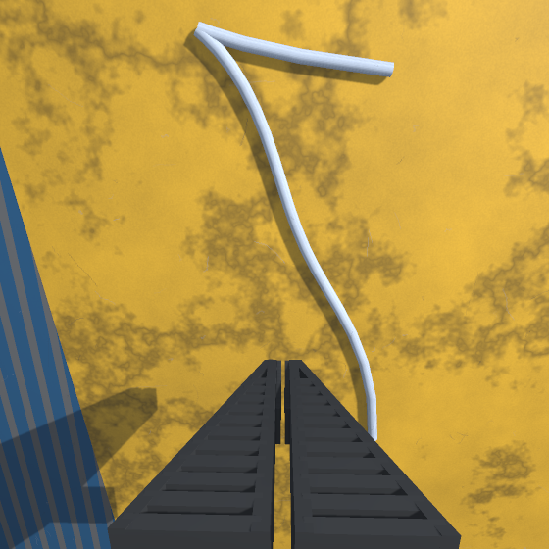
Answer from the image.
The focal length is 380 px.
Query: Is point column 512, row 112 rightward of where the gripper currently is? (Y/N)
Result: Y
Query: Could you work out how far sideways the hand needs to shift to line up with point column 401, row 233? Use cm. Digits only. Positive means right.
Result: +5.4
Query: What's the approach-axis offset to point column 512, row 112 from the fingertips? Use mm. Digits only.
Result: 55
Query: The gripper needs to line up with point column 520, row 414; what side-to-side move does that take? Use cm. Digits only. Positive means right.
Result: +12.9
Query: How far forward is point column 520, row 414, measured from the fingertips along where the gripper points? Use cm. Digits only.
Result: 6.1
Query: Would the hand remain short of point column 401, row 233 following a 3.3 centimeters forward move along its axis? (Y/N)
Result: Y
